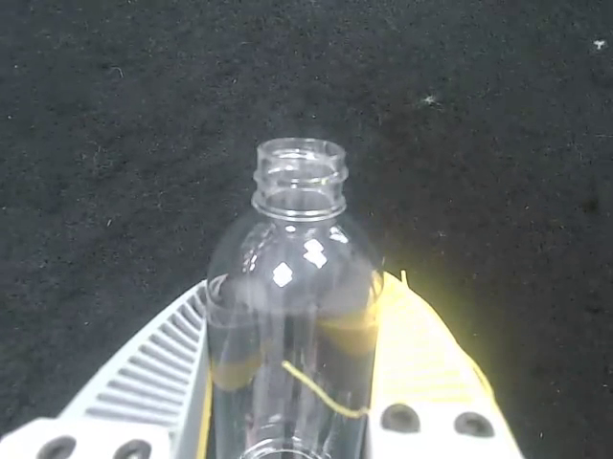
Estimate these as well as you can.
camera depth of the desk at column 115, row 144 ... 210 mm
measured depth of the surface at column 83, row 54 ... 227 mm
viewer distance to the surface at column 152, row 262 ... 193 mm
measured distance the desk at column 115, row 144 to the surface at column 366, row 76 ... 146 mm
the surface at column 60, row 391 z-depth ... 167 mm
lens-to-surface at column 588, row 442 distance ... 201 mm
